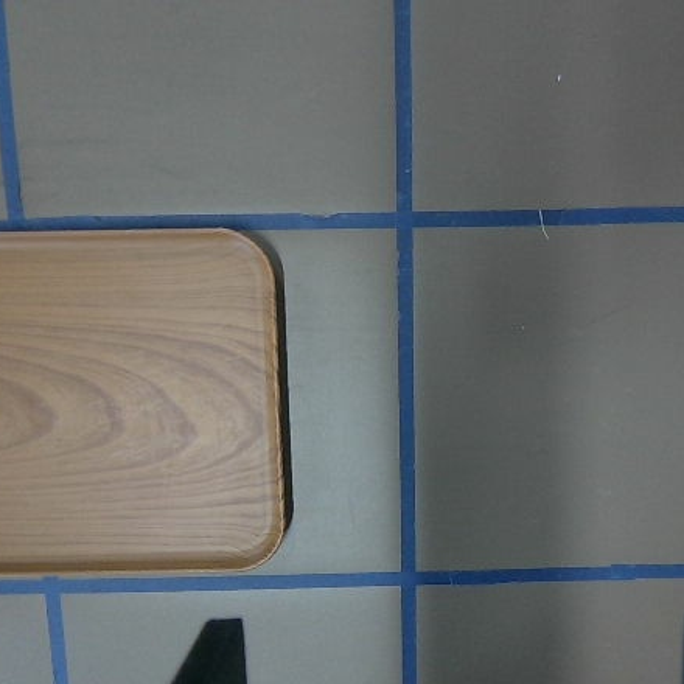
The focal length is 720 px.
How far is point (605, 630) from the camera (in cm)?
50.2
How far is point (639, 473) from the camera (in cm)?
48.3
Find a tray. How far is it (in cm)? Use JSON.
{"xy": [94, 392], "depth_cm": 46.6}
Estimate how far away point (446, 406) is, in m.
0.47
